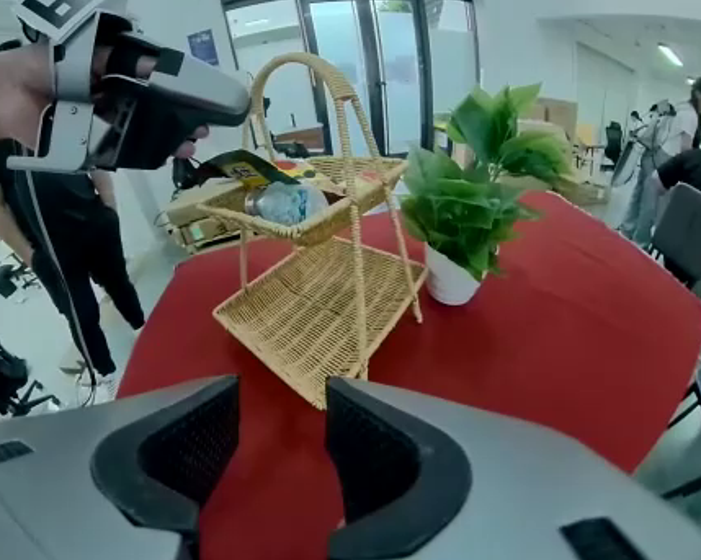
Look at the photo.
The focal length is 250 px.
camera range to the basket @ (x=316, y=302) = 0.39 m
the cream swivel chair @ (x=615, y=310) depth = No cream swivel chair visible
